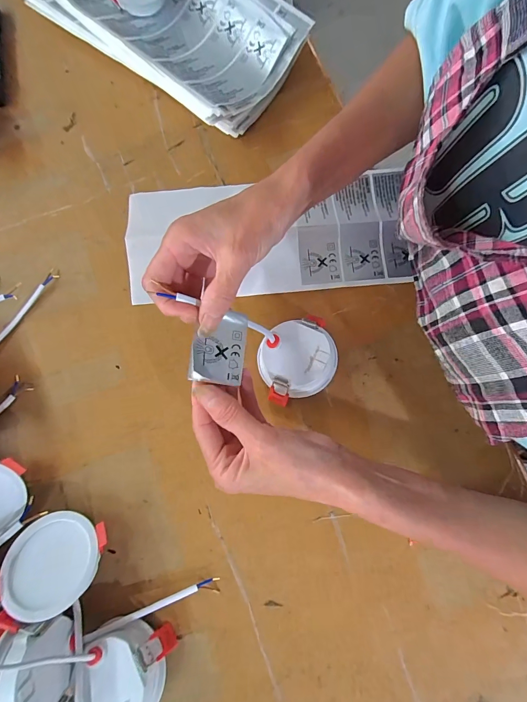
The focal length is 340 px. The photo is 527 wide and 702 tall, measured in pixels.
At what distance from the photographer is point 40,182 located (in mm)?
364

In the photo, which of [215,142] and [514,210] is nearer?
[514,210]

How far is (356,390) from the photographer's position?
1.041ft

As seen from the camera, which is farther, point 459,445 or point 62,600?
point 459,445

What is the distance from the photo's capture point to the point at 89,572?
26.0cm

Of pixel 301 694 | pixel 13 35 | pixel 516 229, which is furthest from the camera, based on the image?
pixel 13 35

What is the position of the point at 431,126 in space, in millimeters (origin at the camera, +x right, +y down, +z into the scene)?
(104, -139, 213)

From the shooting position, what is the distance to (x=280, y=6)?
34.8cm

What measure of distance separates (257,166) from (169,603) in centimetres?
42.2

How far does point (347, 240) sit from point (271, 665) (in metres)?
0.38

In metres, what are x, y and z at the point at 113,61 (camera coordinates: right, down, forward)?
(-0.170, -0.329, 0.386)

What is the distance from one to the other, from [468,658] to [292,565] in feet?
0.52

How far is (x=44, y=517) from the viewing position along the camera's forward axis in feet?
0.92

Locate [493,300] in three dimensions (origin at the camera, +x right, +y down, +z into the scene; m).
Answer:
(0.129, -0.028, 0.192)

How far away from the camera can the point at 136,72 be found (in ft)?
1.23

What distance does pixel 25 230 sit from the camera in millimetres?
353

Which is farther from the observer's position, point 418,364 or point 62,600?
point 418,364

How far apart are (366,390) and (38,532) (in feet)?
1.00

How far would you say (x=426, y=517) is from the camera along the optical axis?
0.23 metres

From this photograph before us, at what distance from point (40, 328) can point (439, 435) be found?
395mm

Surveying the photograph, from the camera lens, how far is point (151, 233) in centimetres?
33.2

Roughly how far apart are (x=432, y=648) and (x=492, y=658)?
1.90 inches

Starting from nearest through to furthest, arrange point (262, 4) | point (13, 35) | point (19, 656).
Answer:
1. point (19, 656)
2. point (262, 4)
3. point (13, 35)
